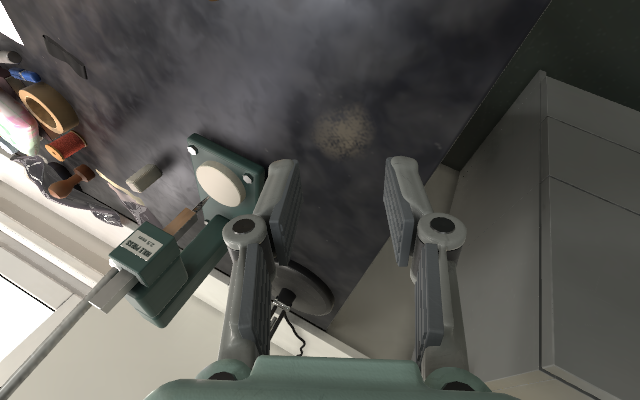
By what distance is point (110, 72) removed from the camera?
1.301 ft

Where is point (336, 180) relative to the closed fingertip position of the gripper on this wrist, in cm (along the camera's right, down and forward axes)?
(0.9, -2.1, 20.8)

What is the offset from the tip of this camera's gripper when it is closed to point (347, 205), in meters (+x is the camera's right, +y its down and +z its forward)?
(0.023, 0.008, 0.229)

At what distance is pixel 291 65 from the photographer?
27.0 cm

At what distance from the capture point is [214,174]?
15.51 inches

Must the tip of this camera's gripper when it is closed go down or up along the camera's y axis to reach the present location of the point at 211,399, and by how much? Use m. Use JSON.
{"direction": "down", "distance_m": 0.034}

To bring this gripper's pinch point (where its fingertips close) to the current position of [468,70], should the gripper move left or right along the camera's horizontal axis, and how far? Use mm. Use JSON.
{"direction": "right", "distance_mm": 92}

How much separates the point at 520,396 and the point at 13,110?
2.894 feet

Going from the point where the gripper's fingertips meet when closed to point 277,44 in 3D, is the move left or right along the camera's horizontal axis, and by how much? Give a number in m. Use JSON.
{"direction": "left", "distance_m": 0.046}

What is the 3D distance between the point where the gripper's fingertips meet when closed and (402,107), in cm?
14.8

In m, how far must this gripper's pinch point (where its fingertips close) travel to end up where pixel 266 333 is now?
0.066

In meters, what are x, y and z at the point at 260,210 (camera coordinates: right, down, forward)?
(-0.022, 0.004, 0.113)

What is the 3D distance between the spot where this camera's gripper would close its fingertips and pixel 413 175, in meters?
0.032

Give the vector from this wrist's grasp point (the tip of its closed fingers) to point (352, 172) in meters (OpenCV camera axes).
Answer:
(0.025, -0.028, 0.189)

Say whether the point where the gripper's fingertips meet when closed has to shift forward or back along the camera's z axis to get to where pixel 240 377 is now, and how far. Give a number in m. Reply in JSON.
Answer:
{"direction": "back", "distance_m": 0.070}

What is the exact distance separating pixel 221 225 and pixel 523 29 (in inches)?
16.72

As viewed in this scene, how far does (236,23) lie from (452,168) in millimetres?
1036

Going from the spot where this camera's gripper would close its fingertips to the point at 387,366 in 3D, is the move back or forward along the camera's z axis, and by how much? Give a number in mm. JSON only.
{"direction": "back", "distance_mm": 78}

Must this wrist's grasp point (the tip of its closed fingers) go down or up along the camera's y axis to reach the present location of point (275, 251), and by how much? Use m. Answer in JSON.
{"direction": "down", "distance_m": 0.022}

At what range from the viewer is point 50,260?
99.4 cm
